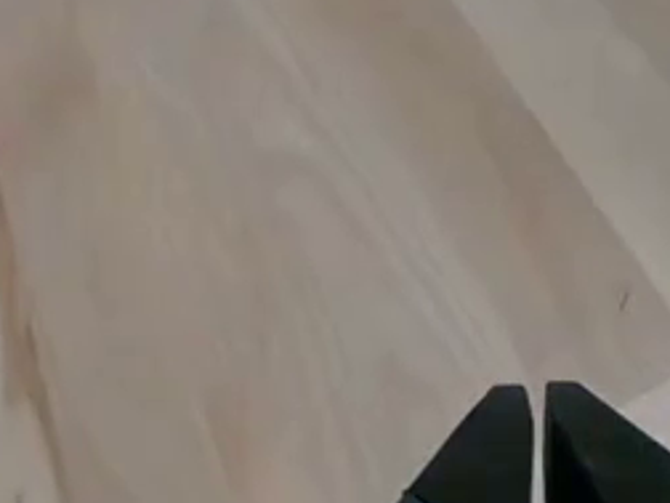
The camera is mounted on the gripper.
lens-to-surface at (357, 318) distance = 27.7 cm.
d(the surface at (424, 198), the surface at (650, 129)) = 8.1 cm.
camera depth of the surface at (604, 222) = 27.1 cm.
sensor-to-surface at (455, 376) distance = 25.8 cm.
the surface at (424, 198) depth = 29.4 cm.
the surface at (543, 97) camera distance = 30.3 cm.
